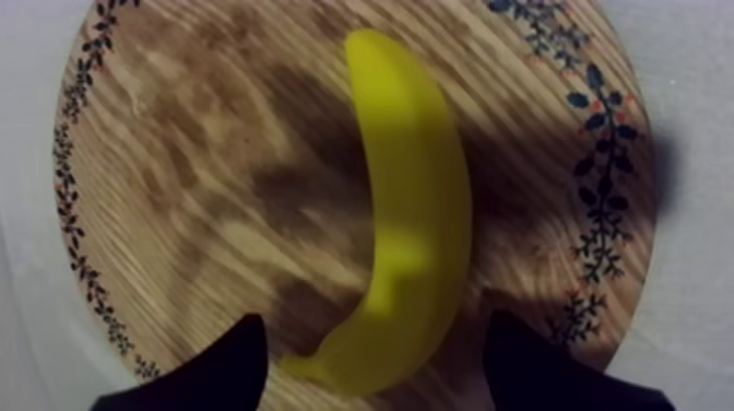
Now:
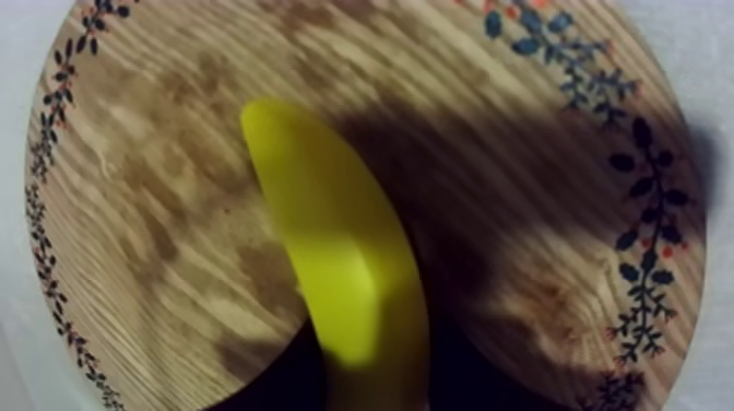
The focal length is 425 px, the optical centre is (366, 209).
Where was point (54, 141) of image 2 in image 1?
[89, 84]
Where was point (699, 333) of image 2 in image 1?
[656, 267]
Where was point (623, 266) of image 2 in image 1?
[581, 191]
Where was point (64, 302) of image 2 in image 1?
[82, 236]
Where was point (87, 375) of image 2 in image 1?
[95, 309]
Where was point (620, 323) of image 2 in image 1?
[582, 243]
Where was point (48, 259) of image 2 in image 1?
[70, 195]
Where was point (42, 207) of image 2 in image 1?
[69, 145]
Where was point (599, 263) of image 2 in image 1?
[560, 187]
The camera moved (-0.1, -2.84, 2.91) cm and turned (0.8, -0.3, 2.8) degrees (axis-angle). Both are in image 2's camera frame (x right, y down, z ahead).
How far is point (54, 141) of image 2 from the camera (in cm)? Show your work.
In image 1: (89, 84)
Lens distortion: too large to triangulate
Depth by eye: about 19.1 cm
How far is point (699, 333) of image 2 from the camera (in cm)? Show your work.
In image 1: (656, 267)
Lens distortion: too large to triangulate
Depth by eye: about 12.5 cm
